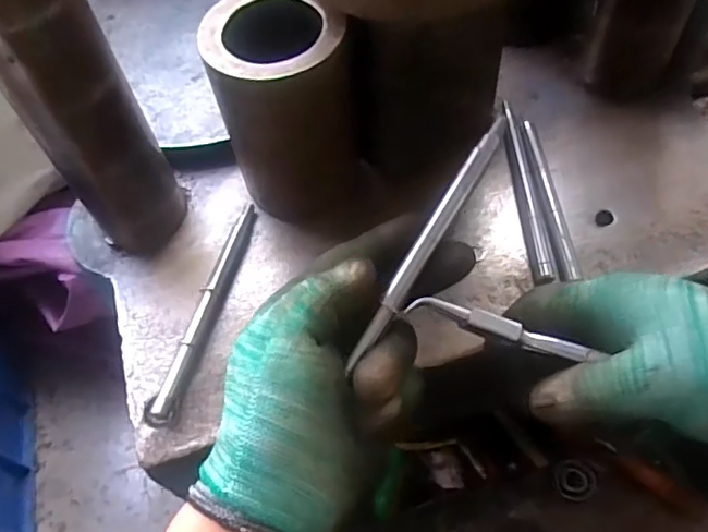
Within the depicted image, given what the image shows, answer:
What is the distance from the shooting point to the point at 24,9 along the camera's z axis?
29.1 centimetres

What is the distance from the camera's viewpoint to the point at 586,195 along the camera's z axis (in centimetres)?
44.7

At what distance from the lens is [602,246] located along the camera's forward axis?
0.423 meters

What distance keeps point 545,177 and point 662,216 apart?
0.084 m

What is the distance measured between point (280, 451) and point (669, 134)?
38.6 centimetres

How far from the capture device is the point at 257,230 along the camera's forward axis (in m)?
0.455

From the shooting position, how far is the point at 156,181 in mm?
429

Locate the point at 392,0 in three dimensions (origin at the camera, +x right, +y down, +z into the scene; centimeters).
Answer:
(2.0, -14.0, 32.6)

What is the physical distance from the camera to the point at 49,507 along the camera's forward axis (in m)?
0.800

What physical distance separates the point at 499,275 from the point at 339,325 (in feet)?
0.544

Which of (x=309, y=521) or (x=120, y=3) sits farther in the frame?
(x=120, y=3)

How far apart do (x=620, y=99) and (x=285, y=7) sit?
280 mm

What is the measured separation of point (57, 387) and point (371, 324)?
2.468 feet

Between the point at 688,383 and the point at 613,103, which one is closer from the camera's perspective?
the point at 688,383

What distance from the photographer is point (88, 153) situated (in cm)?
37.5

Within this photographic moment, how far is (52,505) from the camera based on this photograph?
0.802m

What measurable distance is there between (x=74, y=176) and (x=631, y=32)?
0.406 meters

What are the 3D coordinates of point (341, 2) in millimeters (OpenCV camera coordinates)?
(-7, -142, 334)

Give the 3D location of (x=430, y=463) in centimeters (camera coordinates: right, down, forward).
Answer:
(9.8, 25.2, 79.0)

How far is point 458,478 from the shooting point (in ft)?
2.470

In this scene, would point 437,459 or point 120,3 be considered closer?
point 120,3

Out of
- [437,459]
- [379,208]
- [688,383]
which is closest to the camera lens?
[688,383]

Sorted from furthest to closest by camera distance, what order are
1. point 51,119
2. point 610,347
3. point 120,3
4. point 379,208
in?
point 120,3 > point 379,208 > point 51,119 > point 610,347
